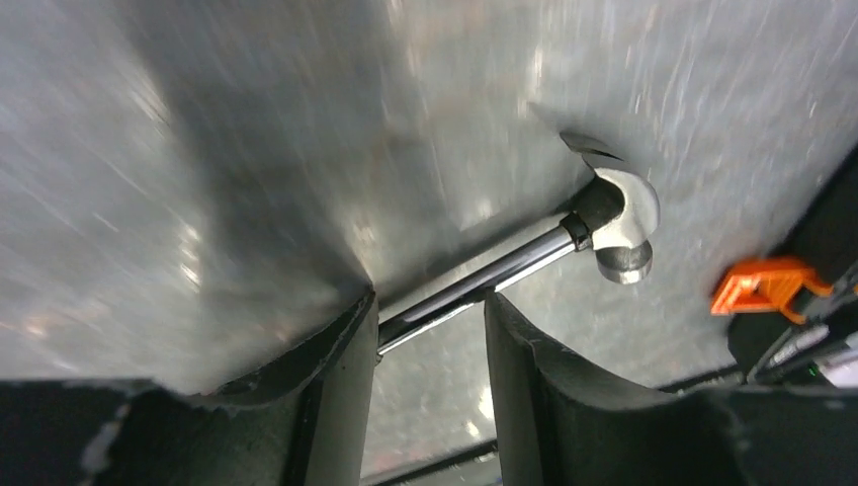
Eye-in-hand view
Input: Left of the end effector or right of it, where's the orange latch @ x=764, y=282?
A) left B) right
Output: B
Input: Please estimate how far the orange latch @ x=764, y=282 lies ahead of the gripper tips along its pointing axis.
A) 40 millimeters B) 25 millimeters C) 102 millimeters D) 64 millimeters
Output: D
